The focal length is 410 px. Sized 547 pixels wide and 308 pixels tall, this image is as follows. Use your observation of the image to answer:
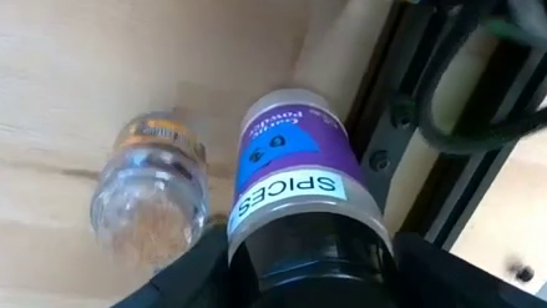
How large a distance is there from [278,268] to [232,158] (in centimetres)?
11.9

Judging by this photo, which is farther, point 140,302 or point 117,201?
point 117,201

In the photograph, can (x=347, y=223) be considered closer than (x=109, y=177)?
Yes

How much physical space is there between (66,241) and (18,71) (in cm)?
8.6

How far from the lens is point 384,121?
0.593ft

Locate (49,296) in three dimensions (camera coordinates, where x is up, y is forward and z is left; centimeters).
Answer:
(-7.8, 21.6, 12.3)

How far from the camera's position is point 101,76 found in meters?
0.167

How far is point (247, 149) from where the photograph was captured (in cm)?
13.7

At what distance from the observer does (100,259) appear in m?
0.210

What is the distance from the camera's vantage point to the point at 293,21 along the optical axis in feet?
0.556

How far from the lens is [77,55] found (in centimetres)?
16.2

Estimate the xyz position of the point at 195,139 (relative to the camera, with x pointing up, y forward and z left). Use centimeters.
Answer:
(0.6, 17.8, 3.4)

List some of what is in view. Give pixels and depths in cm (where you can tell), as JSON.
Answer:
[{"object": "small clear jar", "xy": [151, 196]}, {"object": "black frame rail", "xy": [394, 115], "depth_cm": 17.9}]

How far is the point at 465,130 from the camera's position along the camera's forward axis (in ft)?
0.677

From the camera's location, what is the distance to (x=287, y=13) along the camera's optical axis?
0.167m

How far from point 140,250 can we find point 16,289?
0.120 m

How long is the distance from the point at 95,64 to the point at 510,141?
0.629 ft

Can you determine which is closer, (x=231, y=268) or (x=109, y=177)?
(x=231, y=268)
